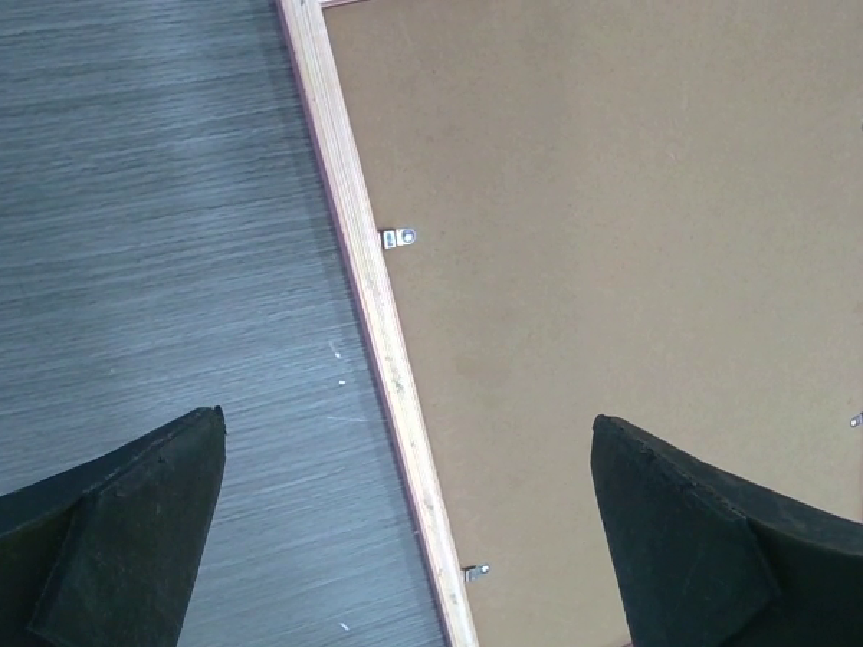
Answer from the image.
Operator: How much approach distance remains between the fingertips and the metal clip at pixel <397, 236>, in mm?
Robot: 146 mm
